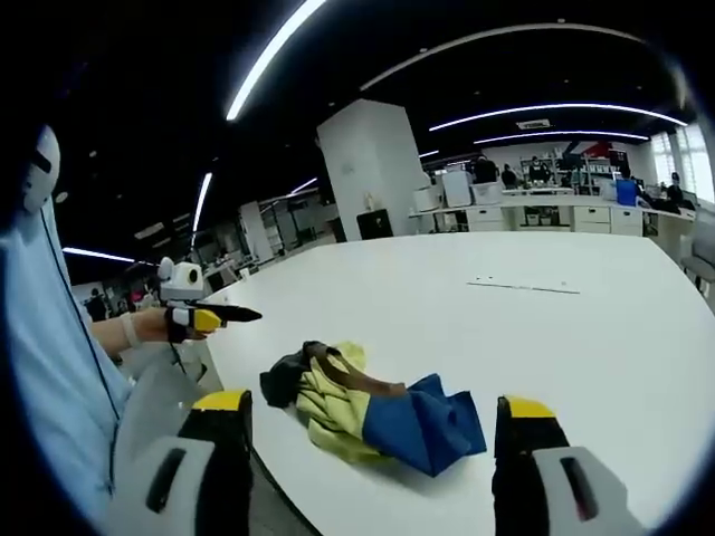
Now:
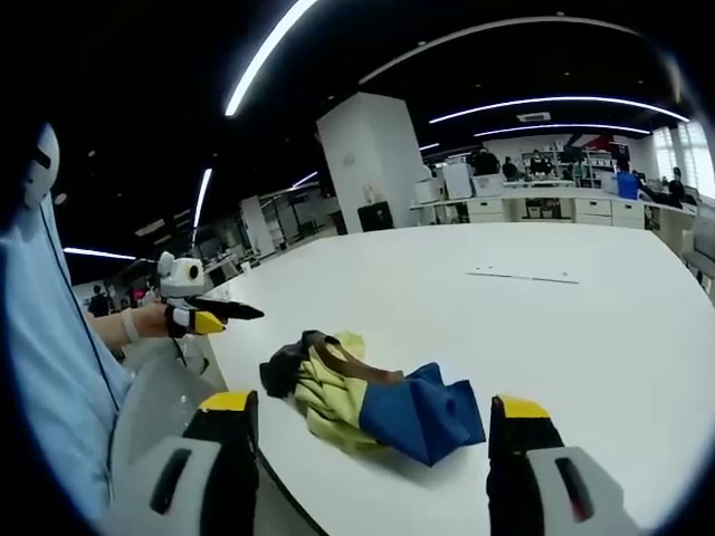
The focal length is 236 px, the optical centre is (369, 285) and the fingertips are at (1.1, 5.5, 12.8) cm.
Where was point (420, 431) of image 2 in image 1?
[422, 442]
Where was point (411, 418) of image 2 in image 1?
[414, 429]
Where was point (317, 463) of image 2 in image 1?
[320, 473]
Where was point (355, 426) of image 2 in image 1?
[358, 437]
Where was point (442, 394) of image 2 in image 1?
[444, 406]
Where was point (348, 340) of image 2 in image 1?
[349, 350]
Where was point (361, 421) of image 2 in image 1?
[364, 433]
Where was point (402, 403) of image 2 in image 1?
[405, 415]
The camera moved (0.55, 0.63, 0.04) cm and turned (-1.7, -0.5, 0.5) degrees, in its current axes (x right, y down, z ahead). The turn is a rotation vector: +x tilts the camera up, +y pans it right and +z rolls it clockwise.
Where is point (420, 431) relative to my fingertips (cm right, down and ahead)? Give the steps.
Match in image 1: (422, 442)
Lens distortion: too large to triangulate
Depth ≈ 18.3 cm
Right of the camera ≈ 4.6 cm
Down from the camera ≈ 13.3 cm
From the fingertips = (right, down, depth) − fingertips = (4.6, 13.3, 18.3) − (1.1, 5.5, 12.8) = (3.5, 7.8, 5.5) cm
Is that point where the fingertips would close? no
